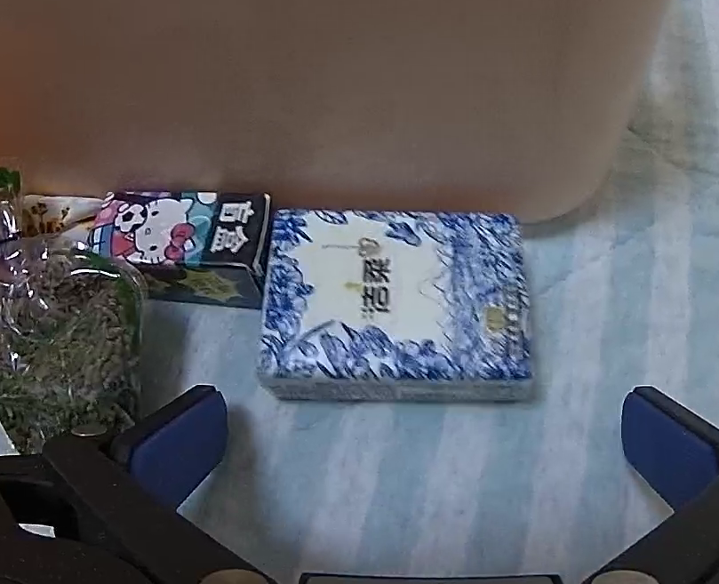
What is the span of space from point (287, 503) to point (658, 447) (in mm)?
84

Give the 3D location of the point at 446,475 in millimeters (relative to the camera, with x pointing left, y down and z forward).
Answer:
(-20, 44, 153)

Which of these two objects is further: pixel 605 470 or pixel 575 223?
pixel 575 223

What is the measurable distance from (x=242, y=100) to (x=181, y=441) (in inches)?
2.98

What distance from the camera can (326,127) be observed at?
0.152 meters

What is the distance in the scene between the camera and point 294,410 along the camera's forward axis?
0.540ft

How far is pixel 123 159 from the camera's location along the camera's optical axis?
6.63 inches

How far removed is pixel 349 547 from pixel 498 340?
0.192 ft

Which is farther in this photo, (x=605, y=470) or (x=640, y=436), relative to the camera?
(x=605, y=470)

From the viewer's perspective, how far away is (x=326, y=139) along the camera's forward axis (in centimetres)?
15.5

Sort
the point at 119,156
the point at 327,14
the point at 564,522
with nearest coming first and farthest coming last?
the point at 327,14
the point at 564,522
the point at 119,156

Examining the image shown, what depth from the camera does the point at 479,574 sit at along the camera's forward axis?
140mm

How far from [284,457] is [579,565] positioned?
74 mm

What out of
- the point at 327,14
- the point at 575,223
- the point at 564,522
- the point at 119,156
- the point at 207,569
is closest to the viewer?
the point at 207,569

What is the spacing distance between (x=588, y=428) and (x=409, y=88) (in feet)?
0.303

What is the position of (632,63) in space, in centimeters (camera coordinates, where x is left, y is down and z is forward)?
(-6.2, -5.2, 13.6)

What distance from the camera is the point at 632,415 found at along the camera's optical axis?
14.0 cm

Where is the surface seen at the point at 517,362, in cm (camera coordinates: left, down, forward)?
(-3.5, 1.6, 14.6)

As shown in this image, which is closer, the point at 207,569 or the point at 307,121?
the point at 207,569

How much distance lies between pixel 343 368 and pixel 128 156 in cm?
8.0

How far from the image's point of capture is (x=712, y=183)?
0.191 metres

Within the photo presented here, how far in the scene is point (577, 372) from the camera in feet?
0.537

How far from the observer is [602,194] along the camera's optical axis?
0.632 ft
